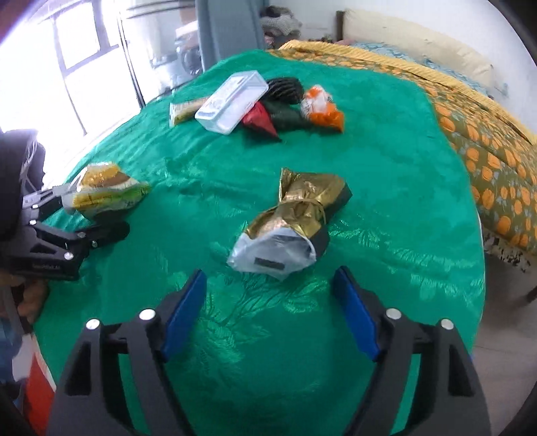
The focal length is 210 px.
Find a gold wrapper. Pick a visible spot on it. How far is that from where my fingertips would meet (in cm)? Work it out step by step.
Where the fingertips would meet: at (270, 278), depth ≈ 12.9 cm
Gold wrapper: at (295, 215), depth ≈ 10.9 cm
Ahead = object depth - fingertip depth = 10.9 - 12.9 = -2.0 cm
Right of the fingertips ≈ 1.3 cm
Down from the fingertips ≈ -4.0 cm
Total distance = sqrt(ahead^2 + right^2 + down^2) = sqrt((-2.0)^2 + 1.3^2 + (-4.0)^2) = 4.7 cm
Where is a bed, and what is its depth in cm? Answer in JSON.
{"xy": [386, 268], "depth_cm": 11.4}
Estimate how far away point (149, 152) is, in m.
0.237
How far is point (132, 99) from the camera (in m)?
2.101
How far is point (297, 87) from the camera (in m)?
0.234
